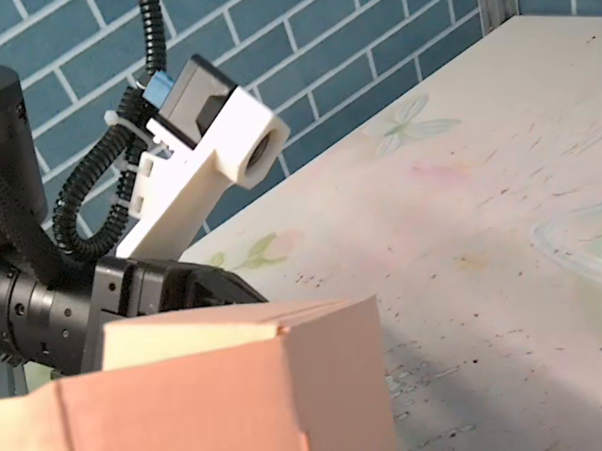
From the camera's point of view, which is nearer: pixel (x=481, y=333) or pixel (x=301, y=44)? pixel (x=481, y=333)
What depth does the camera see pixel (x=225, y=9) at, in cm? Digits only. 68.0
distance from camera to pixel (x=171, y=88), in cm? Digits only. 25.7
